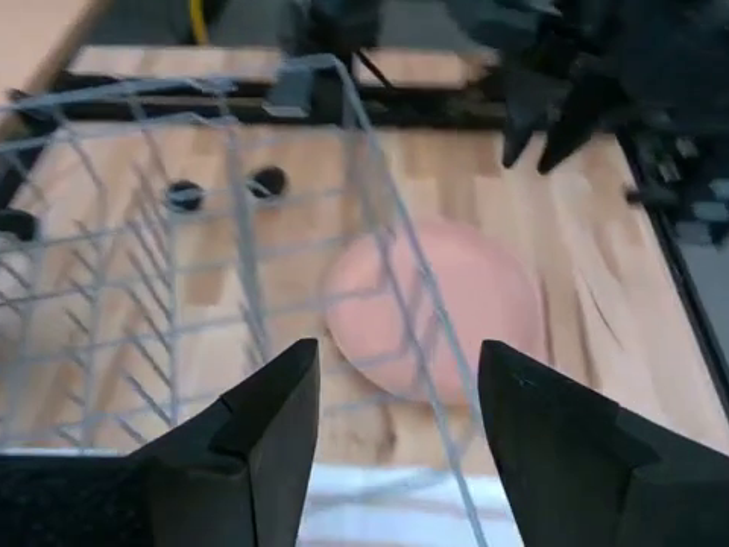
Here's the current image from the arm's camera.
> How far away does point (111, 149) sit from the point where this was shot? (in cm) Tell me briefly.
61.3 cm, roughly.
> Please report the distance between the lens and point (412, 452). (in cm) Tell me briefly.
40.0 cm from the camera.
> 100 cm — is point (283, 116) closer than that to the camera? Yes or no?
yes
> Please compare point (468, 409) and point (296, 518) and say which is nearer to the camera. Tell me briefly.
Should be point (296, 518).
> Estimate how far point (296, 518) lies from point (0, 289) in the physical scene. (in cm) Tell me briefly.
Roughly 53.3 cm in a straight line.
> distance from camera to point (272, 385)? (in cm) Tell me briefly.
7.9 cm, roughly.
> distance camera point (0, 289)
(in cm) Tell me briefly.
Point (0, 289) sits about 47.7 cm away.
